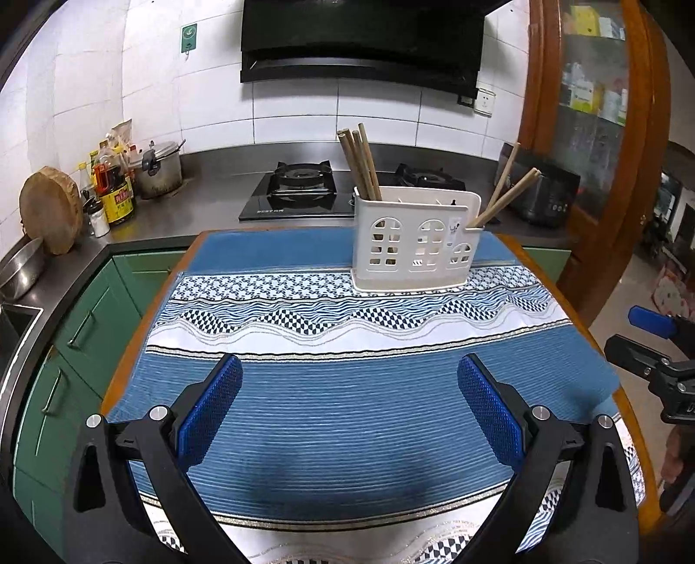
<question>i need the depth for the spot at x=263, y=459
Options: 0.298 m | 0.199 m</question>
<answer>0.199 m</answer>
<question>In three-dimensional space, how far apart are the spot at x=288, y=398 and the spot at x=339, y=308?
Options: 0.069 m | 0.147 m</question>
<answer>0.147 m</answer>
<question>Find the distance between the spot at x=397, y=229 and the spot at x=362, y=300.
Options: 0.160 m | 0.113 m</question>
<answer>0.113 m</answer>
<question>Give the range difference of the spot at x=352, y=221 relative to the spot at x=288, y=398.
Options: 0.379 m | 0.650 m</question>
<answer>0.379 m</answer>
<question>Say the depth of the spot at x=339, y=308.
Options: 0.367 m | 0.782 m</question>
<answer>0.367 m</answer>
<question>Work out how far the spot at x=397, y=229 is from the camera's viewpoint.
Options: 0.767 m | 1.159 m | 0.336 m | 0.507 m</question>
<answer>0.336 m</answer>
